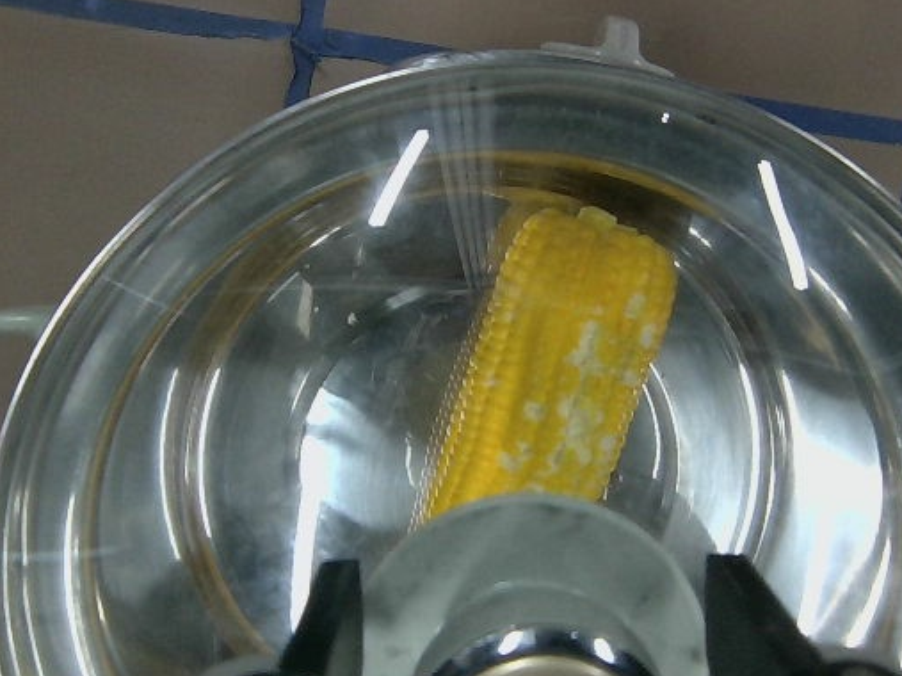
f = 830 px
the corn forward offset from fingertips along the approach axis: 2.8 inches.
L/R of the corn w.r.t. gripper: Right.
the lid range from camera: 10.2 inches.
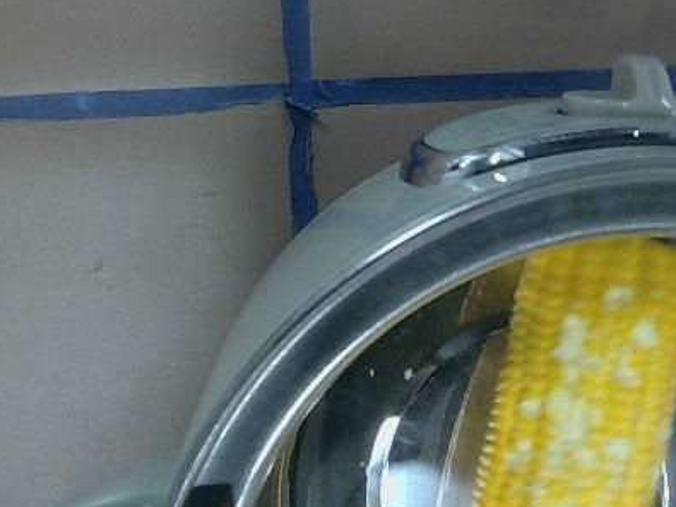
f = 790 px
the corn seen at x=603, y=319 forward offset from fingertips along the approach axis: 2.4 inches.
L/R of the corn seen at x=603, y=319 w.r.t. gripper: Right.
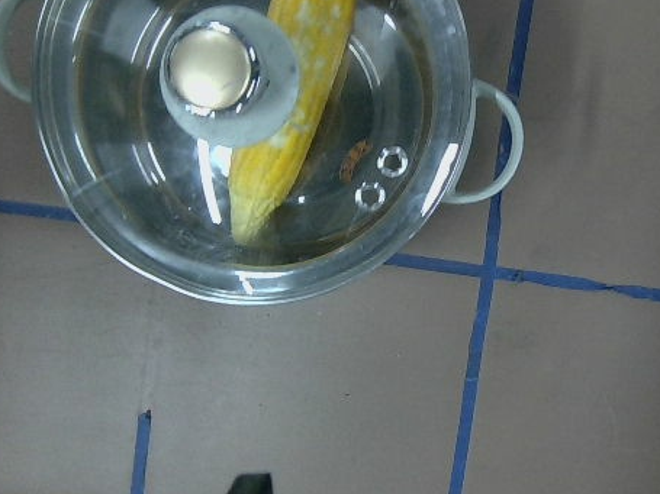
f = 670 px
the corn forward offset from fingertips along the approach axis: 10.4 inches.
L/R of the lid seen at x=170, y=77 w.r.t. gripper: Left.
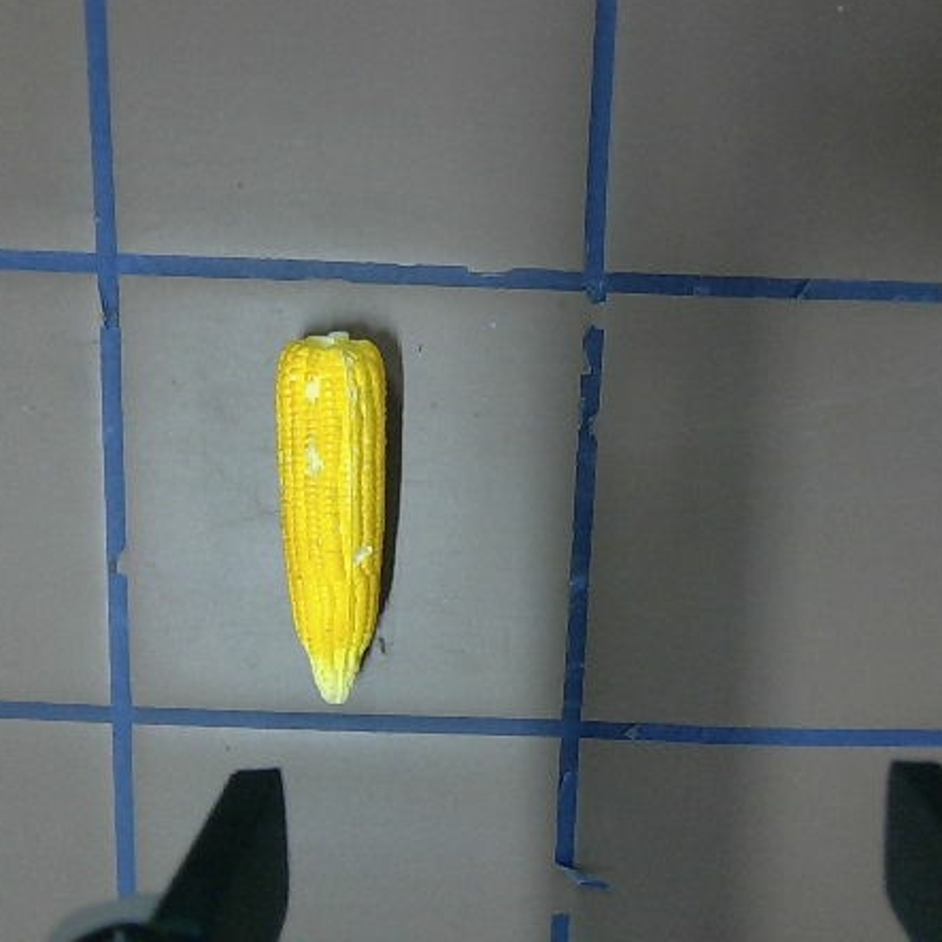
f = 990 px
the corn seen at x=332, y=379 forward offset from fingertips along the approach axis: 11.4 inches.
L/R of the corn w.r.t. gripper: Left.
